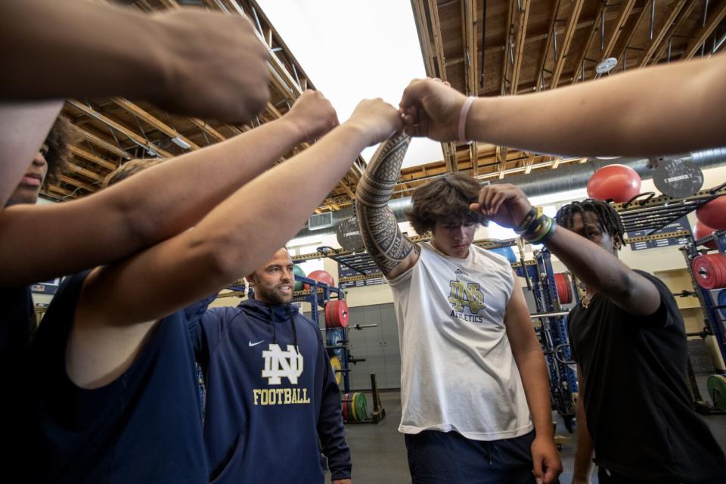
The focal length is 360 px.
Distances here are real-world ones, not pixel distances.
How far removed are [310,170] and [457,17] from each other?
4.72 meters

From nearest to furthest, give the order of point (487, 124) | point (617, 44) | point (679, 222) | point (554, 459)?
point (487, 124), point (554, 459), point (617, 44), point (679, 222)

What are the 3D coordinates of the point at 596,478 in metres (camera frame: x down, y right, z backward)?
(2.03, 2.01, -3.08)

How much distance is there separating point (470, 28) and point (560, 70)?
175 centimetres

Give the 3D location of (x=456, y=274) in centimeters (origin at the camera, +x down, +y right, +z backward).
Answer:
(12, 36, -136)

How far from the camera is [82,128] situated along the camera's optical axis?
211 inches

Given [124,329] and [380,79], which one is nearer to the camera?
[124,329]

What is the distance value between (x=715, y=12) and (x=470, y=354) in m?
5.90

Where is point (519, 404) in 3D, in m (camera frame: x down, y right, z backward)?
(0.55, 0.53, -1.22)

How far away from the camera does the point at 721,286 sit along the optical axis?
14.4 ft

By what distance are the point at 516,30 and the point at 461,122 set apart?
439cm

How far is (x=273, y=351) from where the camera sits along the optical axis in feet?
5.95

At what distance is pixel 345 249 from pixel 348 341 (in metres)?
1.93

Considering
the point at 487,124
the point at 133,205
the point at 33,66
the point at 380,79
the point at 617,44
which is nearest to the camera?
the point at 33,66

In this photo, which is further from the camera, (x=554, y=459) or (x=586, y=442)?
(x=586, y=442)

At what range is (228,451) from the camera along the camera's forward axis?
1.45 metres

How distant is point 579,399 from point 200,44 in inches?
74.2

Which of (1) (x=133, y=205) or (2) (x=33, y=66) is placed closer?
(2) (x=33, y=66)

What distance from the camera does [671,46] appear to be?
5125 millimetres

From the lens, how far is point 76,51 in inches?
11.0

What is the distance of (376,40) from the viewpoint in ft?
12.3

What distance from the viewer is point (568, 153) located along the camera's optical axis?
1.92 ft

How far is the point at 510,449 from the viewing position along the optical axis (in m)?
1.15
